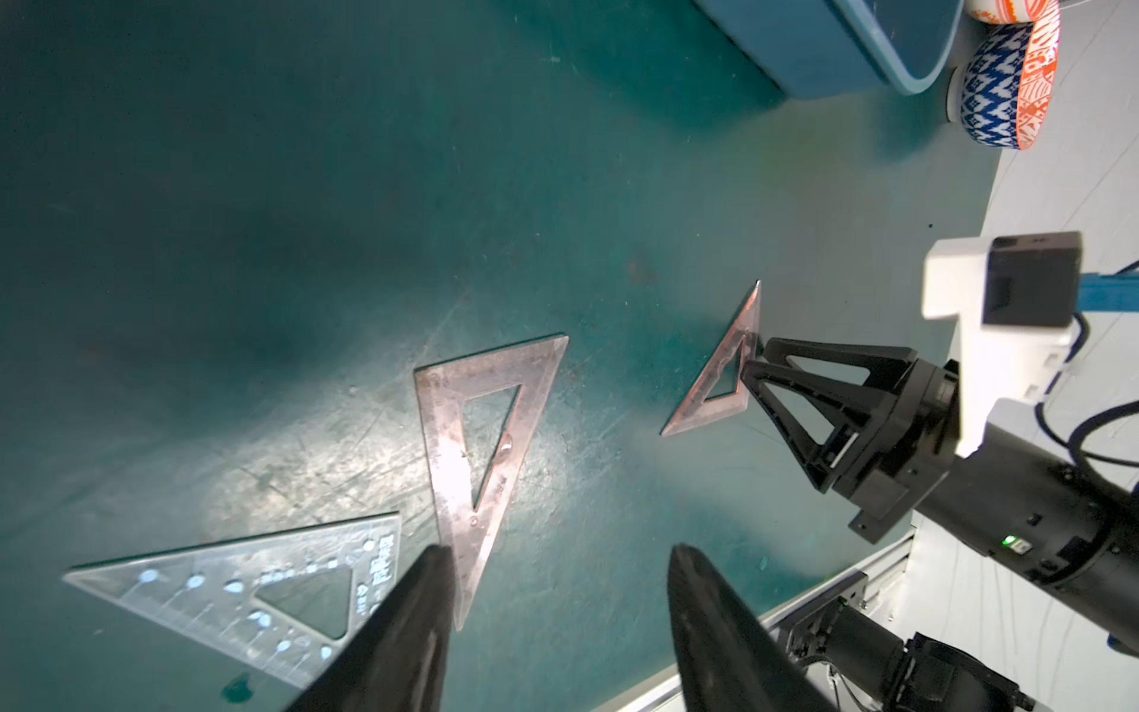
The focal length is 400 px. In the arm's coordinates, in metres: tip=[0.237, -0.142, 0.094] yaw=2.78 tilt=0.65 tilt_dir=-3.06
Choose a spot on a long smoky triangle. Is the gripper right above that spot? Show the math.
Long smoky triangle: at (447, 445)
Spot straight below the gripper: (448, 440)
Gap right in the picture ≈ -0.001 m
Gap up in the picture ≈ -0.001 m
Picture right, in the arm's axes = (cos(yaw), sin(yaw)) = (cos(2.78), sin(2.78)) = (-0.935, 0.354)
Picture up, in the arm's axes = (-sin(yaw), cos(yaw)) = (-0.354, -0.935)
Move = gap right × picture right + gap up × picture up = -0.001 × (-0.935, 0.354) + (-0.001) × (-0.354, -0.935) = (0.001, 0.001) m
Goal = tip + move = (0.237, -0.142) + (0.001, 0.001) = (0.238, -0.141) m
Length of the move = √(0.001² + 0.001²) = 0.001 m
Lined up (within 0.02 m)? 0.001 < 0.02, so yes
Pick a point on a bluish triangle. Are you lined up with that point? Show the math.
Bluish triangle: at (185, 585)
Spot straight below the gripper: (448, 440)
Gap right in the picture ≈ -0.085 m
Gap up in the picture ≈ -0.025 m
Picture right, in the arm's axes = (cos(yaw), sin(yaw)) = (cos(2.78), sin(2.78)) = (-0.935, 0.354)
Picture up, in the arm's axes = (-sin(yaw), cos(yaw)) = (-0.354, -0.935)
Move = gap right × picture right + gap up × picture up = -0.085 × (-0.935, 0.354) + (-0.025) × (-0.354, -0.935) = (0.088, -0.007) m
Goal = tip + move = (0.237, -0.142) + (0.088, -0.007) = (0.325, -0.149) m
Length of the move = √(0.088² + (-0.007)²) = 0.088 m
Lined up (within 0.02 m)? 0.088 ≥ 0.02, so no
